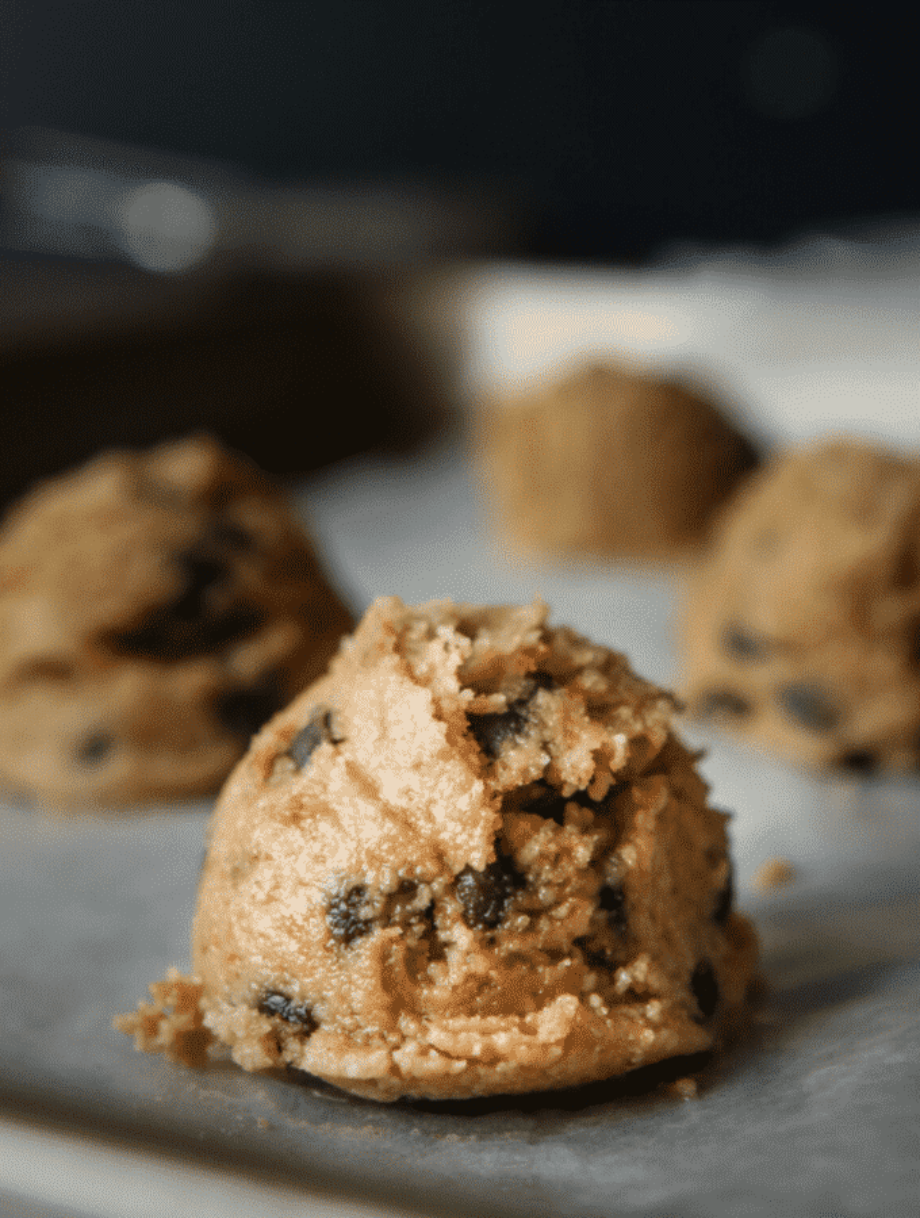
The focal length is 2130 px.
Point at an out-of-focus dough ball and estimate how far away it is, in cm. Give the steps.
Position in the image: (608, 466)
Opposite edges: (480, 466), (756, 460)
Size in pixels = √((756 − 480)² + (466 − 460)²) = 276 px
Actual size ≈ 4.3 cm
Depth = focal length × actual size / size in pixels = 2130 × 4.3 / 276 = 33.2 cm
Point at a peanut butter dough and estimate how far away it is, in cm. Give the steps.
Position in the image: (464, 868)
Opposite edges: (199, 911), (724, 830)
Size in pixels = √((724 − 199)² + (911 − 830)²) = 531 px
Actual size ≈ 4.5 cm
Depth = focal length × actual size / size in pixels = 2130 × 4.5 / 531 = 18.1 cm
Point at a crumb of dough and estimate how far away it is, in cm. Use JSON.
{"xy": [171, 1021], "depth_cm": 18.5}
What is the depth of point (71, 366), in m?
0.34
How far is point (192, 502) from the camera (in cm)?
25.5
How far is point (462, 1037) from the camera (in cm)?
17.6
